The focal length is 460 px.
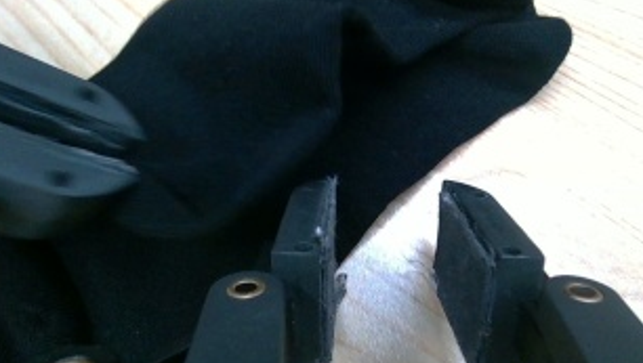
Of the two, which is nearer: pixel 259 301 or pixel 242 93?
pixel 259 301

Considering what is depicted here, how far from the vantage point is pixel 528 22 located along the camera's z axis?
0.135 metres

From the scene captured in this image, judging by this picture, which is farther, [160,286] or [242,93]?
[242,93]

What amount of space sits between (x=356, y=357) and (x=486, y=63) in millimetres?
86

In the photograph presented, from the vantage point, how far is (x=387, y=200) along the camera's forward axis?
0.108 metres

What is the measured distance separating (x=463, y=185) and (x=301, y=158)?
3.7cm

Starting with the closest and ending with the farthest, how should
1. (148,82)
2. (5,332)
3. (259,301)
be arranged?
(259,301)
(5,332)
(148,82)

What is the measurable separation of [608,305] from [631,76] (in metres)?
0.107

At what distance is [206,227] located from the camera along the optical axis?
101mm

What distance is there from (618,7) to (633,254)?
9.4 cm

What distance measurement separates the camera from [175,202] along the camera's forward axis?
10.3 centimetres

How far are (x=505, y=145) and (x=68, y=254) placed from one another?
113mm

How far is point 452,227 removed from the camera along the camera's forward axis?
0.084 meters

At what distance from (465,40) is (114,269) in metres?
0.108

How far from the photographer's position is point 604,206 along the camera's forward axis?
115 mm

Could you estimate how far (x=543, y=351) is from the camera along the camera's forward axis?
6.2 centimetres

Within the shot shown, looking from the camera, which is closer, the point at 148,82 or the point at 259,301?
the point at 259,301

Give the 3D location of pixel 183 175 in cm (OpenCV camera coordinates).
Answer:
(-3.4, -0.1, 11.6)

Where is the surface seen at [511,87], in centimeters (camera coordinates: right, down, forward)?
(5.4, -2.7, 12.7)

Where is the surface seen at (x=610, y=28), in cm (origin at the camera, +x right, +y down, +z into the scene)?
(9.6, -5.1, 14.8)

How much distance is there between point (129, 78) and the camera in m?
0.122

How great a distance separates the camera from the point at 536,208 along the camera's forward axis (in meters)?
0.116

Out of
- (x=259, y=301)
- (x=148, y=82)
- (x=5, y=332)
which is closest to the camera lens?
(x=259, y=301)
